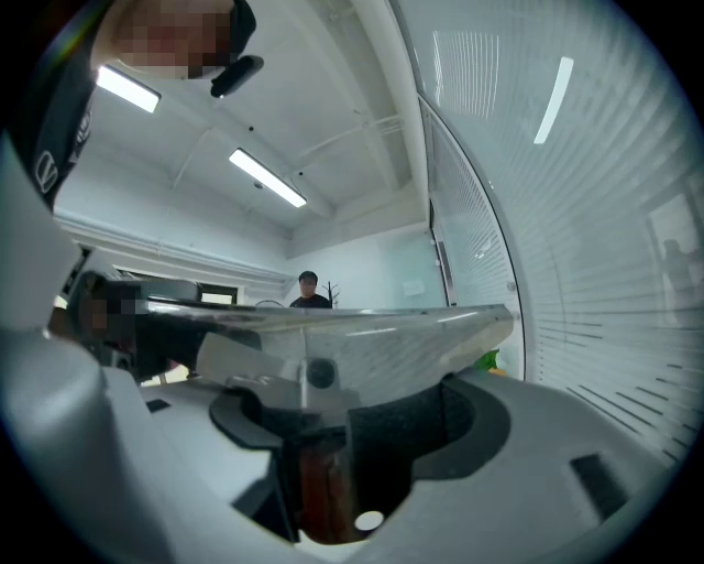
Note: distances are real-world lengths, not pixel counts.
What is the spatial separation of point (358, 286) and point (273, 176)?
1982 mm

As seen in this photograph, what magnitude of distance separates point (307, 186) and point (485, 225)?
2.703 metres

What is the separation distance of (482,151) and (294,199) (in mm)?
2197

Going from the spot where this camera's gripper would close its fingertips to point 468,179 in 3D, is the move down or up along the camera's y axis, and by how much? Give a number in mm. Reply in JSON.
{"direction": "up", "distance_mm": 520}

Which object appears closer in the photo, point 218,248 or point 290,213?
point 218,248

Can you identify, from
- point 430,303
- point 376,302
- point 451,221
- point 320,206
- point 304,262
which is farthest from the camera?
point 304,262

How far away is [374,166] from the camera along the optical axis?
93.92 inches

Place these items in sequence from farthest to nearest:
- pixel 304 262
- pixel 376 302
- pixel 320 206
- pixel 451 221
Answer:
pixel 304 262 > pixel 320 206 > pixel 376 302 > pixel 451 221

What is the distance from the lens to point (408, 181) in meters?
2.699

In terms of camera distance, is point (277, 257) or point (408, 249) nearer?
point (408, 249)

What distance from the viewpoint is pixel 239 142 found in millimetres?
1399

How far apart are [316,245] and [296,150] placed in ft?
5.896

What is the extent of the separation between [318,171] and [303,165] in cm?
31.2

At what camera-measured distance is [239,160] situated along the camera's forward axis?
4.356ft

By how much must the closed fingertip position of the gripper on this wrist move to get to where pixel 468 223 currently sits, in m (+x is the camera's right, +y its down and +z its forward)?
(0.642, -0.364, 0.674)

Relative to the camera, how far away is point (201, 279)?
6.939 ft

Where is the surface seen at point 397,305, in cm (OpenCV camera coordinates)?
(67.3, 38.7, 240.8)

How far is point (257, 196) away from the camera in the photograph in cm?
254.5

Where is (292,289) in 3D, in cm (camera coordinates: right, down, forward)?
(-130.2, 20.4, 346.2)

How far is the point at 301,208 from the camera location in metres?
3.138

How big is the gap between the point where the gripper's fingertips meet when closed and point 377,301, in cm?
248.7

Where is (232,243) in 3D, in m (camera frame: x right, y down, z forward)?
(-2.106, -0.628, 2.525)

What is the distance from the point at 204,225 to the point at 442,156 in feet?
10.465

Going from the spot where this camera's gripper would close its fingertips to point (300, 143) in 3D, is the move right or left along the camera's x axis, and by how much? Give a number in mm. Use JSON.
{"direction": "left", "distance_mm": 682}

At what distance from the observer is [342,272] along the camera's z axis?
2915 mm

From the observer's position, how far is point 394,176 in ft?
8.117
